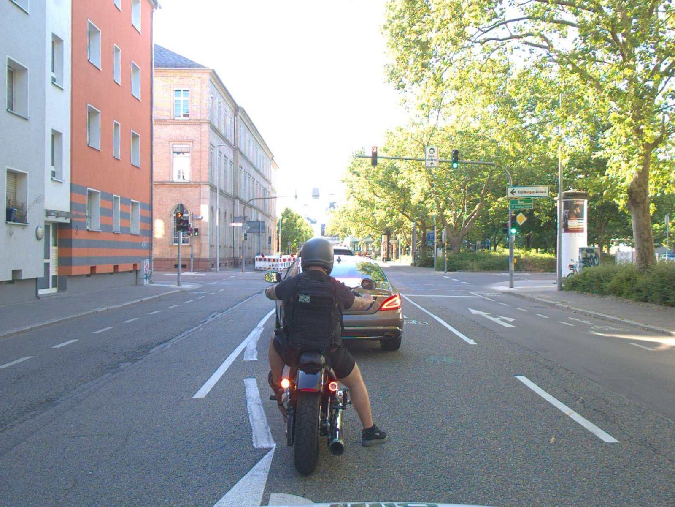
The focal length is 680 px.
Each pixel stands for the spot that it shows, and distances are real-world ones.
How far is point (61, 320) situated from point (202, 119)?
34682mm

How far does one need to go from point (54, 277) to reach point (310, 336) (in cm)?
1887

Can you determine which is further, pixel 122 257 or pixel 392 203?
pixel 392 203

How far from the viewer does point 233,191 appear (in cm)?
5995

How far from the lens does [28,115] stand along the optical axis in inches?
741

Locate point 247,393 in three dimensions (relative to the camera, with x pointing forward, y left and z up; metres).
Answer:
(7.38, 0.97, -1.45)

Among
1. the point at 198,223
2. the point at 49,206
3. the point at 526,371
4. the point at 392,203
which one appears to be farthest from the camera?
the point at 392,203

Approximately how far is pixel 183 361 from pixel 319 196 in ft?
139

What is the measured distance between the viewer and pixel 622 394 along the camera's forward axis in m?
7.56

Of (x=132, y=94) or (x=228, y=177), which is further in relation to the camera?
(x=228, y=177)

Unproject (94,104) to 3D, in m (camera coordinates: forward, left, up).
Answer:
(23.88, 8.48, 4.96)

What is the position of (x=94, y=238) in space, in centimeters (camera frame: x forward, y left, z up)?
(2391, 848, 50)

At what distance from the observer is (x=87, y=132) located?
916 inches

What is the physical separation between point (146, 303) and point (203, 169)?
2797cm

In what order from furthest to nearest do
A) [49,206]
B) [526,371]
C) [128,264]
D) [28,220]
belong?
[128,264] → [49,206] → [28,220] → [526,371]

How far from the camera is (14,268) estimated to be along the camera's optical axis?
708 inches

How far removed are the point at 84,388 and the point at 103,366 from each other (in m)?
1.61

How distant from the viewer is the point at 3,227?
1738 centimetres

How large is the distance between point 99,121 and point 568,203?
68.8 feet

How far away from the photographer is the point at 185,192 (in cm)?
4829

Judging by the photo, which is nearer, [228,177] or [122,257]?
[122,257]

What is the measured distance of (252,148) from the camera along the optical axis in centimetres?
7125

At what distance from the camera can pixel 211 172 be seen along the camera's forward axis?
50.4m
